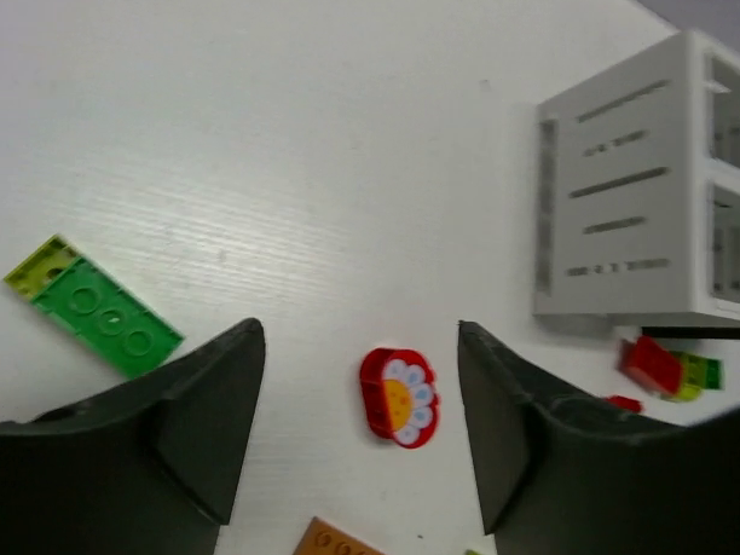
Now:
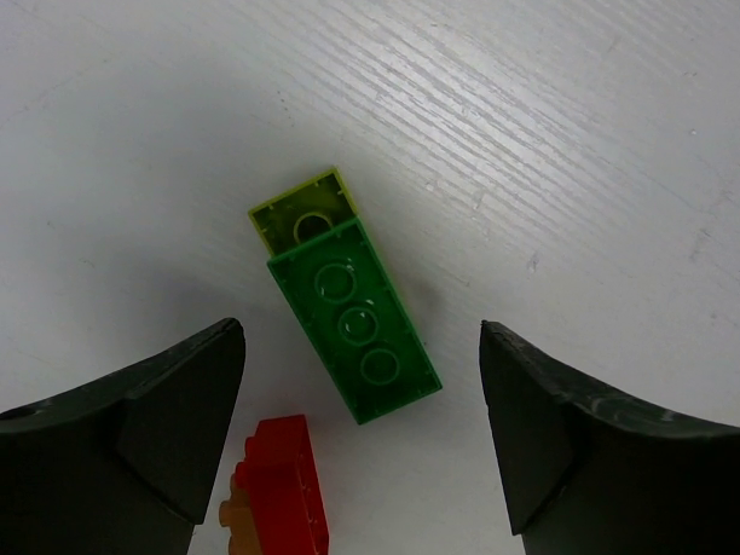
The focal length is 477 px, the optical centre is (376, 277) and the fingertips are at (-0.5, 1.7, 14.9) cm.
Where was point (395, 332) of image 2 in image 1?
[140, 317]
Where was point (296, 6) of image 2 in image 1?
out of view
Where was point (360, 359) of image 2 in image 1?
[123, 342]
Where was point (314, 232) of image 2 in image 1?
[57, 273]
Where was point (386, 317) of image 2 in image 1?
[129, 309]
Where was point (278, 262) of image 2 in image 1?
[39, 297]
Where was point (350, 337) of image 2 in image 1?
[109, 330]
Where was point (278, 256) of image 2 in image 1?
[38, 293]
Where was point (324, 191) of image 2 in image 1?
[55, 251]
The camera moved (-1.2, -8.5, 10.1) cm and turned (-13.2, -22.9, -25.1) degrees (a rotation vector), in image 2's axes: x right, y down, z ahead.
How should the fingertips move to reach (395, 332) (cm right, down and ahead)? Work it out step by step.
In image 1: (140, 317)
Lens distortion: small
Corrected for the turn = (140, 317) rotated by (13.2, 22.9, 25.1) degrees = (368, 153)
Shift in y = 153 - 332 = -179 px
Pixels from centre = 153 - 277 = -124 px
Depth = (focal length × move down - pixels from centre × move ahead) / shift = (477 × (-8.5) - (-124) × 10.1) / (-179) = (-4054.5 - (-1252.4)) / (-179) = -2802.1 / (-179) = 15.7 cm
Right of the camera = (x - centre x) × depth / focal length = (395 - 376) × 15.7 / 477 = 0.6 cm
Down from the camera = (y - centre y) × depth / focal length = (332 - 277) × 15.7 / 477 = 1.8 cm
From the fingertips = (right, down, depth) - fingertips = (0.6, 1.8, 15.7) - (-0.5, 1.7, 14.9) = (1.1, 0.1, 0.8) cm
Is that point where the fingertips would close? yes
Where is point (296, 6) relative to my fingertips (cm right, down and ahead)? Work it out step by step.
In image 1: out of view, so can't triangulate
Depth ≈ 15.7 cm
Right of the camera = (x - centre x) × depth / focal length = (296 - 376) × 15.7 / 477 = -2.6 cm
Down from the camera = (y - centre y) × depth / focal length = (6 - 277) × 15.7 / 477 = -8.9 cm
From the fingertips = (right, down, depth) - fingertips = (-2.6, -8.9, 15.7) - (-0.5, 1.7, 14.9) = (-2.1, -10.6, 0.8) cm
Is that point where the fingertips would close? no
